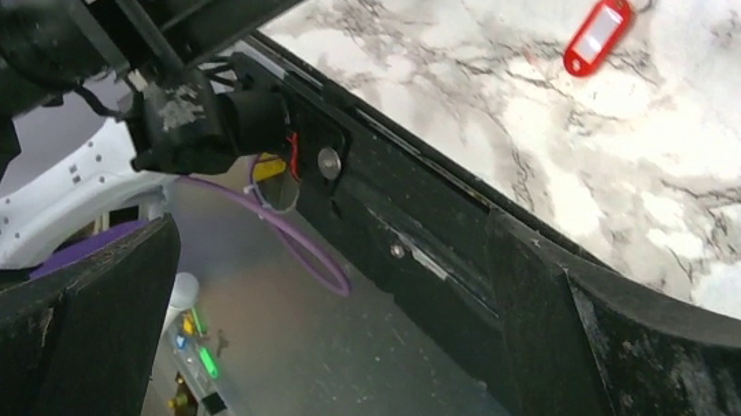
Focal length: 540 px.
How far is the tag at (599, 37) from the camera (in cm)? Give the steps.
Actual size ≈ 2.3 cm
Endpoints: (581, 25), (614, 47)
Size in the image = sqrt((614 - 581)^2 + (47 - 25)^2) = 40 px
Depth = focal length * actual size / size in the image = 540 * 2.3 / 40 = 31.1 cm
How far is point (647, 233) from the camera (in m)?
0.296
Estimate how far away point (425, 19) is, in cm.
38.8
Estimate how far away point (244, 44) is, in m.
0.569
